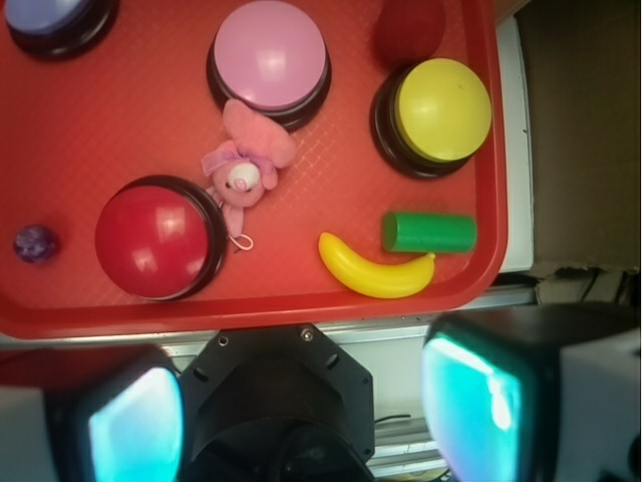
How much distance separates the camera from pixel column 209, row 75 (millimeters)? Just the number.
217
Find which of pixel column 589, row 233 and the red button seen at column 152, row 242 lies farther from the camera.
pixel column 589, row 233
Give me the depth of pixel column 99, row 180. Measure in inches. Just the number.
8.8
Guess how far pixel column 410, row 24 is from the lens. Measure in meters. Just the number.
0.208
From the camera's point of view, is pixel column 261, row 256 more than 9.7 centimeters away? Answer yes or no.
yes
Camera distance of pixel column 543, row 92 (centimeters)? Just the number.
26.0
